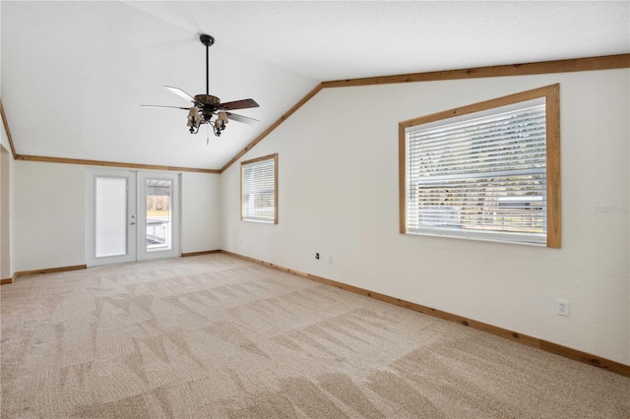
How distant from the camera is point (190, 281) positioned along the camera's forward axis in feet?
15.7

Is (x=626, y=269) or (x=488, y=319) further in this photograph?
(x=488, y=319)

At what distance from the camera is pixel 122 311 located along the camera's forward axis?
11.4 feet

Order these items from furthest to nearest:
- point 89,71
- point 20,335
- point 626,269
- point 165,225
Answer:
1. point 165,225
2. point 89,71
3. point 20,335
4. point 626,269

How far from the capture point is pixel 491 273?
9.43ft

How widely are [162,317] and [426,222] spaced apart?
10.4 ft

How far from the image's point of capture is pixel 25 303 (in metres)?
3.73

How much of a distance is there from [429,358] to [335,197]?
2.55m

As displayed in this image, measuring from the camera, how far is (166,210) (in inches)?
268

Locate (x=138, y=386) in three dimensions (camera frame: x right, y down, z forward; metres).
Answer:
(-1.21, 1.21, 2.03)

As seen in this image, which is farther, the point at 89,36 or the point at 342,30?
the point at 89,36

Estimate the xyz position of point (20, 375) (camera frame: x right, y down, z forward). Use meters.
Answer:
(-2.13, 1.20, 2.14)

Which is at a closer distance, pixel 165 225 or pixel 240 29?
pixel 240 29

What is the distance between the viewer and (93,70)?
136 inches

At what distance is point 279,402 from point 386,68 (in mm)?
3367

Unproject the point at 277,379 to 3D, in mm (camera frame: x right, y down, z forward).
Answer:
(-272, 1218, 2125)

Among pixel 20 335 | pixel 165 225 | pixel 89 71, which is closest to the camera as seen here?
pixel 20 335

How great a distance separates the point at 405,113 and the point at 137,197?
18.6 ft

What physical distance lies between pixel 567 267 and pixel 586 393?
929 millimetres

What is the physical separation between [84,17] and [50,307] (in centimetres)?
328

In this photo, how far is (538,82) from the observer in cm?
259

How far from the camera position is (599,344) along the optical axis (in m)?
2.30

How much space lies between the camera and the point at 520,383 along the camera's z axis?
6.83 feet
